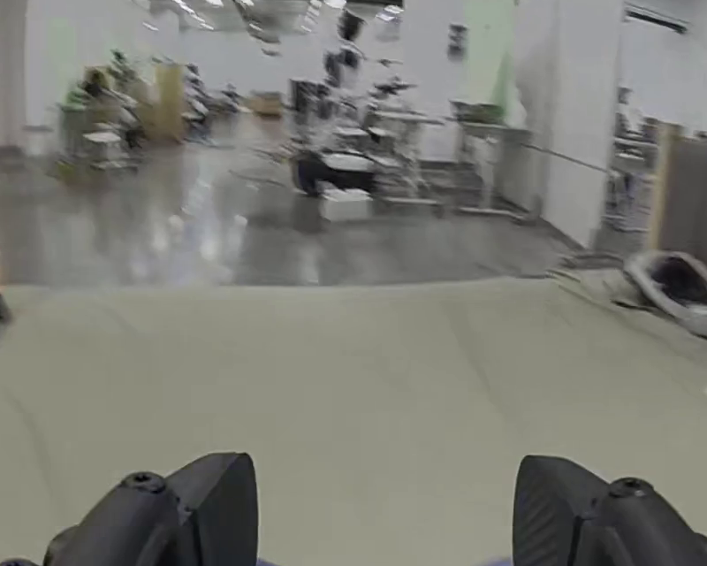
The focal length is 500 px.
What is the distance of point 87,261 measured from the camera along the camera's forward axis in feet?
8.980

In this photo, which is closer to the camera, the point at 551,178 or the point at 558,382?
the point at 558,382

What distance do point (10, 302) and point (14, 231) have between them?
10.086ft

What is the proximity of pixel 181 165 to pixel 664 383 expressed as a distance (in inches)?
218.67

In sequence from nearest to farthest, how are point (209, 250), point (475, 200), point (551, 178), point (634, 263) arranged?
1. point (634, 263)
2. point (209, 250)
3. point (551, 178)
4. point (475, 200)

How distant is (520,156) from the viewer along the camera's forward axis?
12.866ft

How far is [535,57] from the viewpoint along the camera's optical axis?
3456 mm

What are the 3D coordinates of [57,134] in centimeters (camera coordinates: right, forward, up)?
(-396.2, 577.2, 188.4)

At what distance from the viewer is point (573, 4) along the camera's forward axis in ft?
9.193

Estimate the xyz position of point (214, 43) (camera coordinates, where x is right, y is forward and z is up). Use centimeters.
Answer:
(-203.0, 645.0, 335.9)

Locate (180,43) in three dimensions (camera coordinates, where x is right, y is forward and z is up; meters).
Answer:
(-2.528, 6.400, 3.369)

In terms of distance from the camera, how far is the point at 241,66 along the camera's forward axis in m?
6.600

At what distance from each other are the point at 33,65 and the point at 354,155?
15.487ft

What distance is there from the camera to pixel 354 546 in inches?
16.45

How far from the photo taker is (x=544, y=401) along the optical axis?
640 mm

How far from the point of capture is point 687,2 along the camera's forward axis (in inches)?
247.55

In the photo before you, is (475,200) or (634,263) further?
(475,200)

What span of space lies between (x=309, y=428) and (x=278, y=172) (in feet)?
15.398

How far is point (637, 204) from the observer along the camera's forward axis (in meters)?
4.098

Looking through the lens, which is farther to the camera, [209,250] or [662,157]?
[209,250]

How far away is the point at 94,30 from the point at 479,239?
251.33 inches

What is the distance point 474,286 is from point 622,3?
7.407 feet

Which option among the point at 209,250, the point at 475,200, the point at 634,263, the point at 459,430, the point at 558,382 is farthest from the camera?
the point at 475,200
